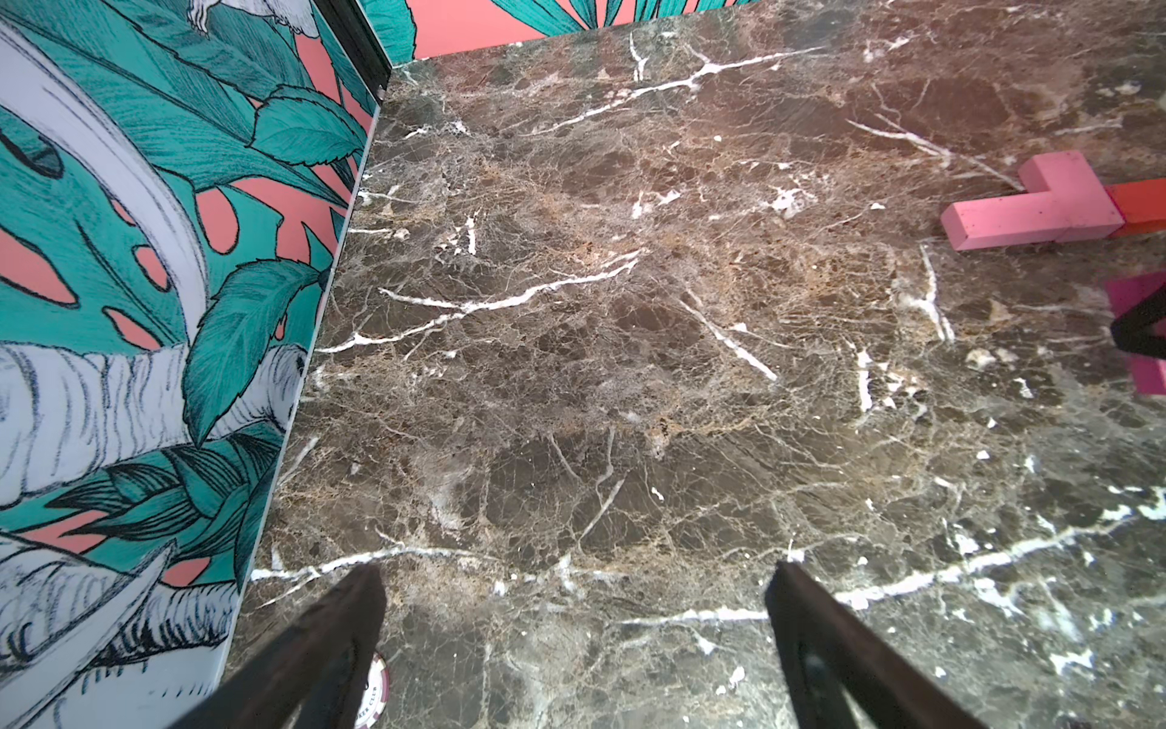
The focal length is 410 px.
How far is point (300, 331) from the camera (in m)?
0.400
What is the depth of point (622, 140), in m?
0.380
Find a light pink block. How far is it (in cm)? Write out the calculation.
Pixel: (1018, 219)
Edge pixels: (1002, 197), (1007, 244)
Apparent span = sqrt((1007 - 1002)^2 + (244 - 197)^2) = 47 px
Real span: about 3.1 cm
Distance = focal length * real span / apparent span = 410 * 3.1 / 47 = 27.0 cm
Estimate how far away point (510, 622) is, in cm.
24.9
